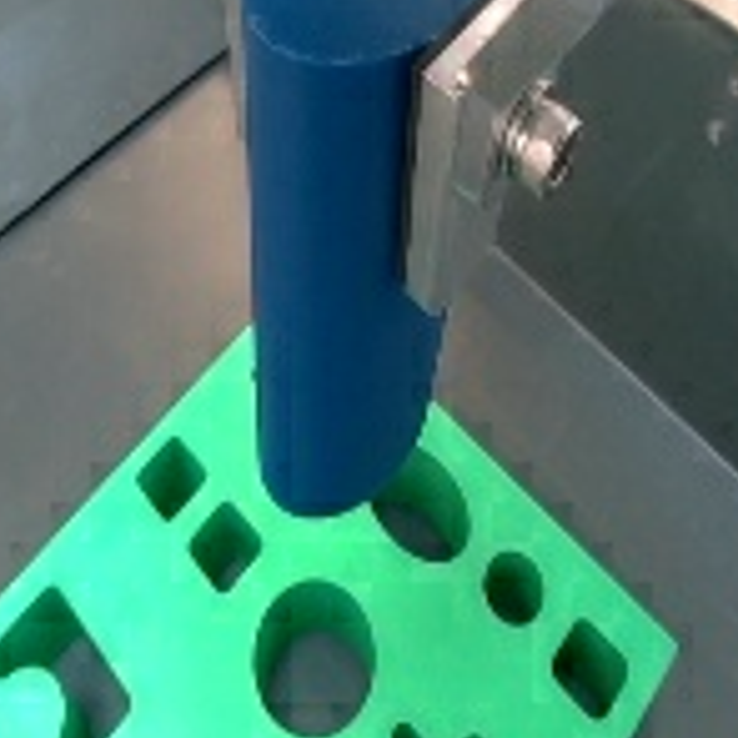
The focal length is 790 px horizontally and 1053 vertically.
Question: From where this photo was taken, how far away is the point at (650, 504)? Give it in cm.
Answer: 43 centimeters

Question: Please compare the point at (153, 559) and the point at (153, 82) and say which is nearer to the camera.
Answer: the point at (153, 559)

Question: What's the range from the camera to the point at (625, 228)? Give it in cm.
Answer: 44 centimeters

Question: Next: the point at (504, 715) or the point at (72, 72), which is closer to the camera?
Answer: the point at (504, 715)

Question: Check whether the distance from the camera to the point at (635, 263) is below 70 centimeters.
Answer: yes

